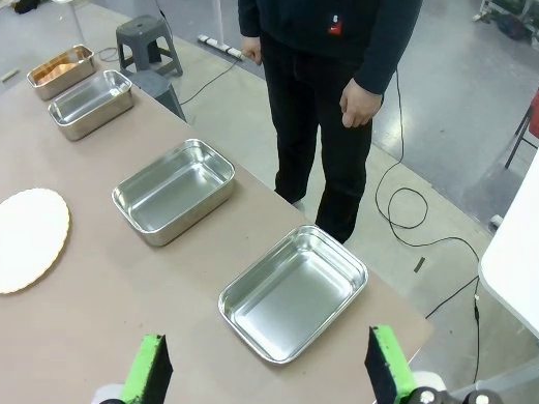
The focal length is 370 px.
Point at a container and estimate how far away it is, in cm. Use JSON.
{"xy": [111, 87], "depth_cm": 80.3}
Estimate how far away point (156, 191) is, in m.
0.641
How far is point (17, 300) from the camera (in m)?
0.544
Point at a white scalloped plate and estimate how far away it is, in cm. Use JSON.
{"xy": [19, 242], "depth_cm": 59.4}
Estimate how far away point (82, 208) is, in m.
0.639
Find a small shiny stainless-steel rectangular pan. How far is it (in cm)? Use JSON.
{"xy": [169, 196], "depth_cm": 63.8}
